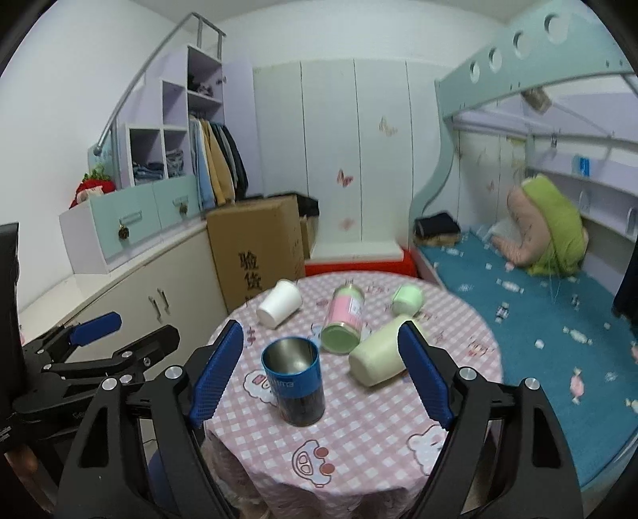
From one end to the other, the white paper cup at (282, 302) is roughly 11 cm.
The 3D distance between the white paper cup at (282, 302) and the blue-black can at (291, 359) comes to 23 cm.
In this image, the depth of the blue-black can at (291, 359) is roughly 27 cm.
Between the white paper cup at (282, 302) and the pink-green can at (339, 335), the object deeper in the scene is the white paper cup.
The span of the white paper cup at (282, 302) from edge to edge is 6 cm.
